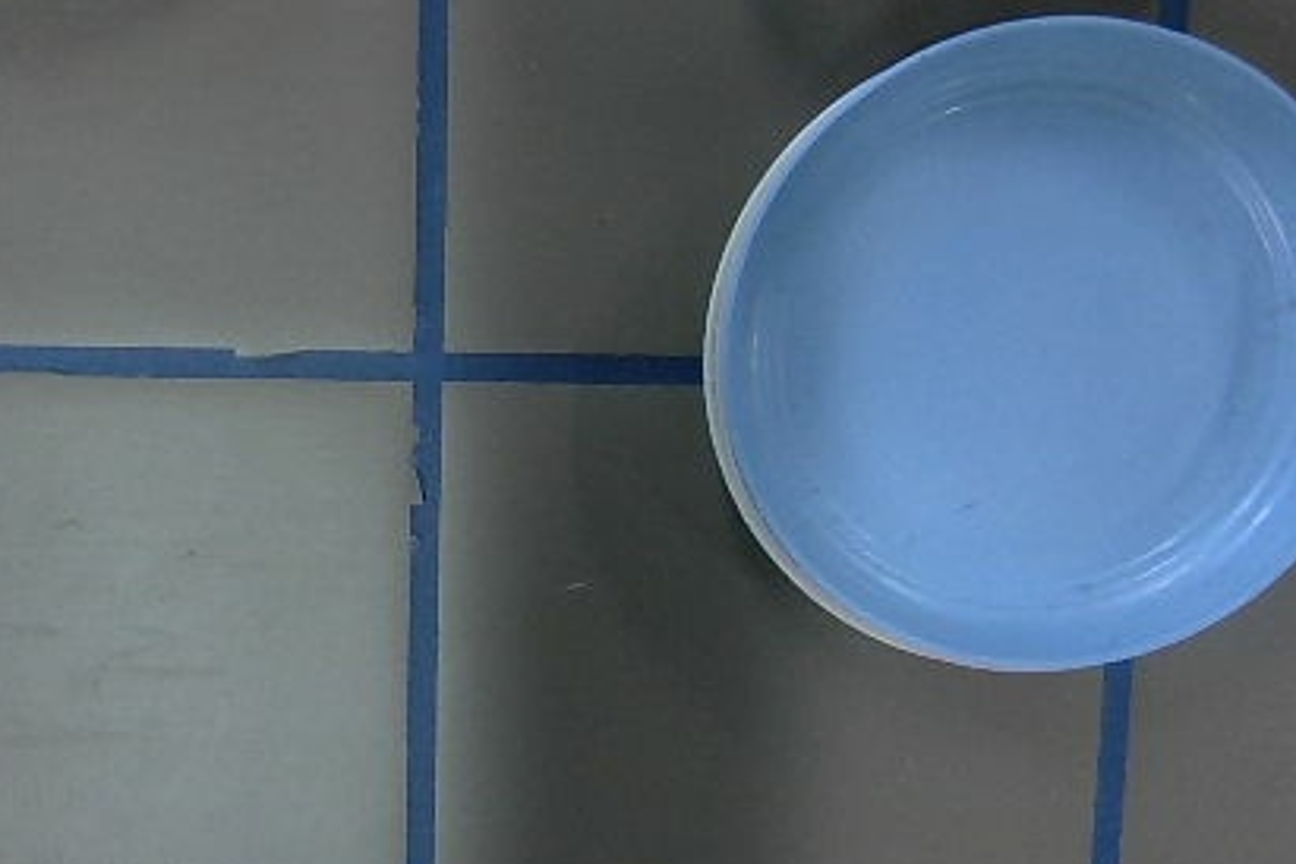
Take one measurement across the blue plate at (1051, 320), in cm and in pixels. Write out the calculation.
Physical size: about 20.4 cm
Opposite edges: (1050, 20), (1050, 666)
Apparent size = 666 - 20 = 646 px
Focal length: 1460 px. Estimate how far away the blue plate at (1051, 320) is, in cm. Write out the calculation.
Distance from the camera = focal length * physical size / apparent size = 1460 * 20.4 / 646 = 46.1 cm
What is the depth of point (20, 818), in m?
0.51
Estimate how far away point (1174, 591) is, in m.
0.48
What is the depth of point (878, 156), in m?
0.47
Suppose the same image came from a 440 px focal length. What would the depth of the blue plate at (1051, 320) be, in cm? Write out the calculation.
Distance from the camera = focal length * physical size / apparent size = 440 * 20.4 / 646 = 13.9 cm
